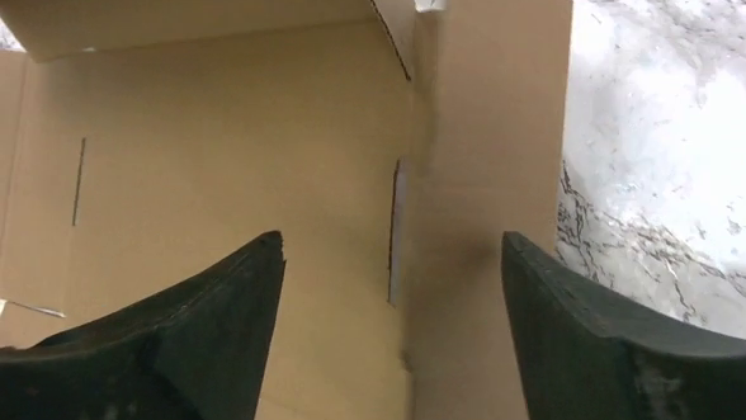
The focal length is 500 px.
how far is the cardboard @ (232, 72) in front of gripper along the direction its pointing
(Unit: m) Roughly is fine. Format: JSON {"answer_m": 0.13}
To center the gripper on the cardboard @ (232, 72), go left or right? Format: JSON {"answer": "left"}
